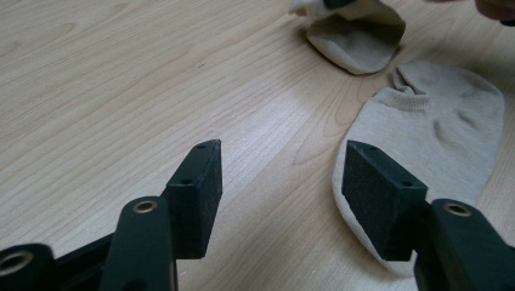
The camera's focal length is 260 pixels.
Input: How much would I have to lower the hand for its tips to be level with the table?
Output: 41 millimeters
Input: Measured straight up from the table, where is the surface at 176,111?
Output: 0 millimeters
